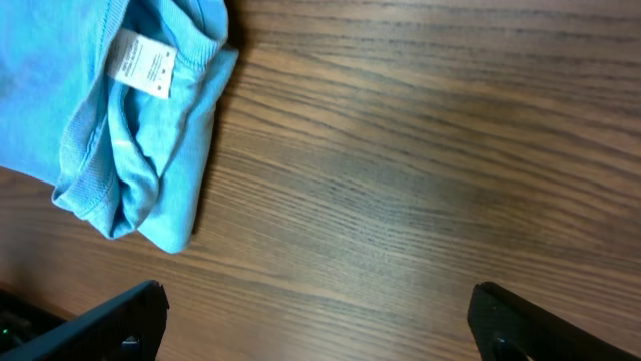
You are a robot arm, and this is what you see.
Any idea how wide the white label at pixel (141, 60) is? 37 mm.
